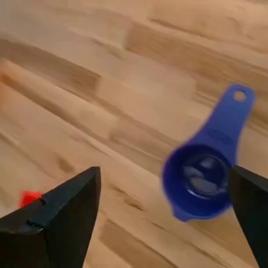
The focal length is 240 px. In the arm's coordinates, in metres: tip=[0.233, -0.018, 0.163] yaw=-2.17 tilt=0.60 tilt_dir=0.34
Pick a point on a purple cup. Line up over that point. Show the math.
Purple cup: pixel (202, 172)
Spot straight below the gripper: (224, 152)
Error right in the picture ≈ -0.026 m
Error up in the picture ≈ -0.025 m
Picture right, in the arm's axes = (cos(yaw), sin(yaw)) = (cos(-2.17), sin(-2.17)) = (-0.564, -0.826)
Picture up, in the arm's axes = (-sin(yaw), cos(yaw)) = (0.826, -0.564)
Move = error right * picture right + error up * picture up = -0.026 * (-0.564, -0.826) + (-0.025) * (0.826, -0.564) = (-0.006, 0.036) m
Target = tip + move = (0.233, -0.018) + (-0.006, 0.036) = (0.227, 0.018) m
Distance to move = sqrt((-0.006)^2 + 0.036^2) = 0.036 m
Lined up before moving (within 0.02 m)? 0.036 >= 0.02, so no
